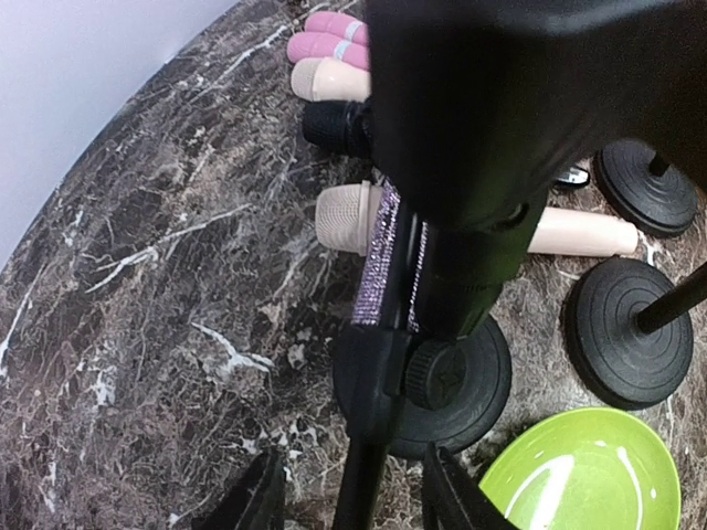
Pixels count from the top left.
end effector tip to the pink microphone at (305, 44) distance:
37.8 cm
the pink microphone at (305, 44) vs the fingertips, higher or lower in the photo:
higher
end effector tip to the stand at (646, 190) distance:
31.4 cm
